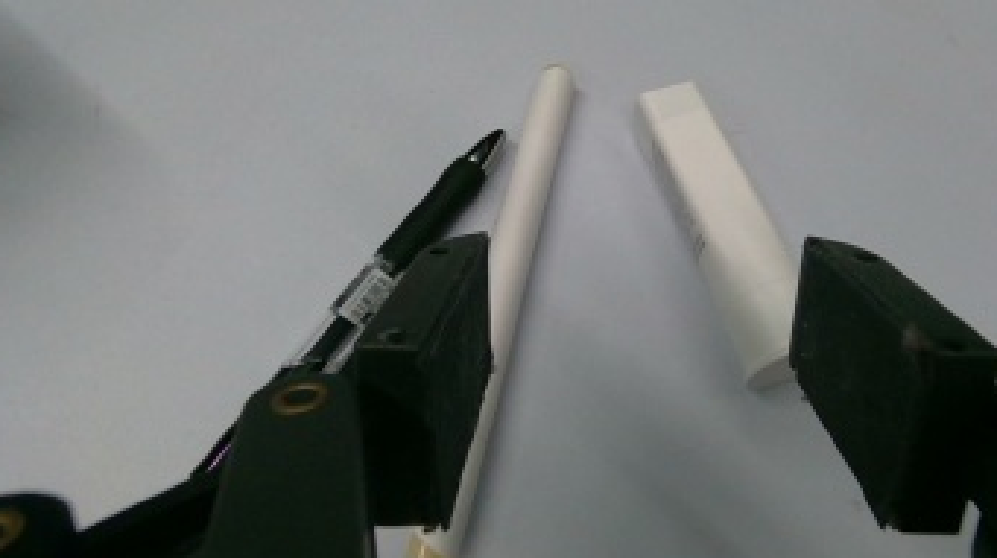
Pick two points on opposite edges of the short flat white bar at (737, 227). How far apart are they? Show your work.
Actual span ≈ 2.0 cm
Edges: (694, 246), (767, 215)
Span in the image = √((767 − 694)² + (246 − 215)²) = 79 px
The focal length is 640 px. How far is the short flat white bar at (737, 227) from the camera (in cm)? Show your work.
Distance from the camera = focal length × actual span ÷ span in the image = 640 × 2.0 ÷ 79 = 16.2 cm
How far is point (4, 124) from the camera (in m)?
0.20
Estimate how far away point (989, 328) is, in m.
0.18
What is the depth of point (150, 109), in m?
0.21
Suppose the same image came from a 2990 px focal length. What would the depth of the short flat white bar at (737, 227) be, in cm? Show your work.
Distance from the camera = focal length × actual span ÷ span in the image = 2990 × 2.0 ÷ 79 = 75.7 cm
